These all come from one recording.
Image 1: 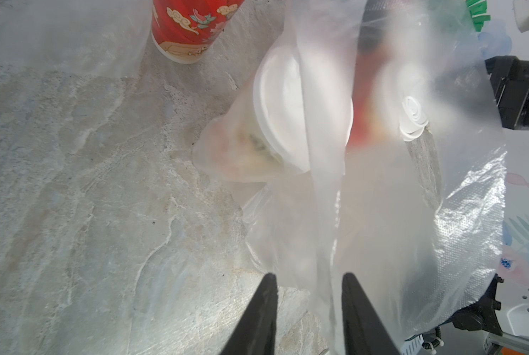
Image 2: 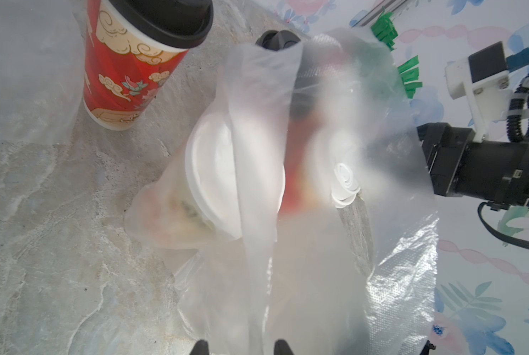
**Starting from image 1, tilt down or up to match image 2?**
up

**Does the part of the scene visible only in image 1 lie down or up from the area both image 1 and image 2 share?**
down

